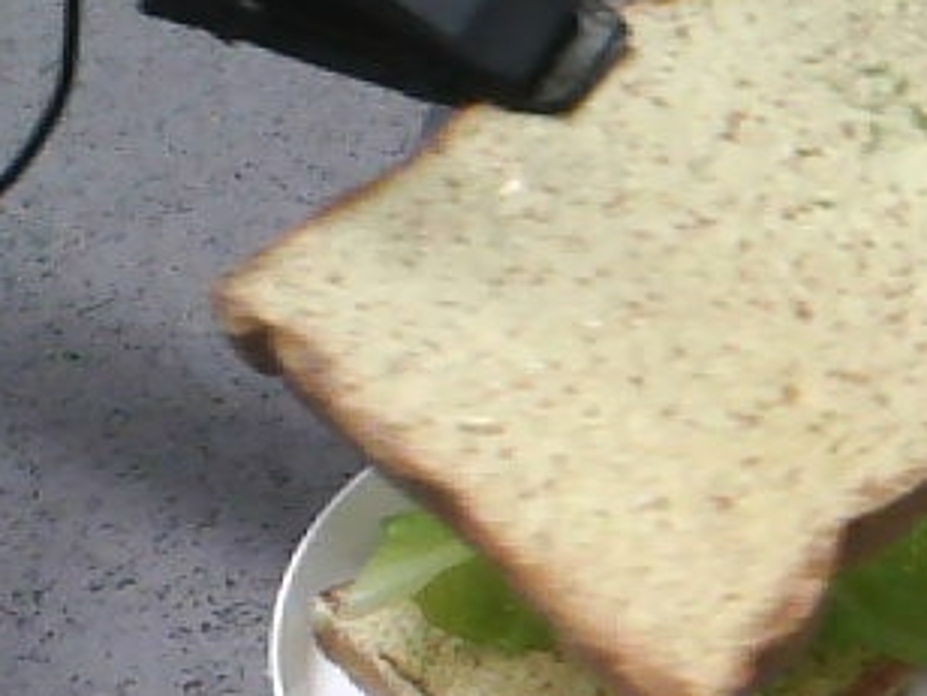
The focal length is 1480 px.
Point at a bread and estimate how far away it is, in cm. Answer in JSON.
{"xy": [681, 335], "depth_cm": 23.7}
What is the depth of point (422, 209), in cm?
25.2
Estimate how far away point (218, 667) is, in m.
0.373
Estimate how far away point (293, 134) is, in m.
0.574
